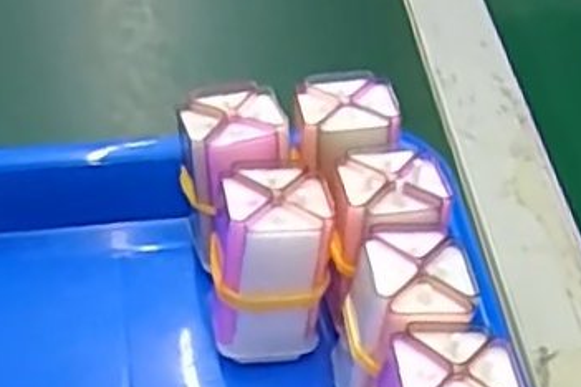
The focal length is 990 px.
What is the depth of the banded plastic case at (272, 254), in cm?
31.8
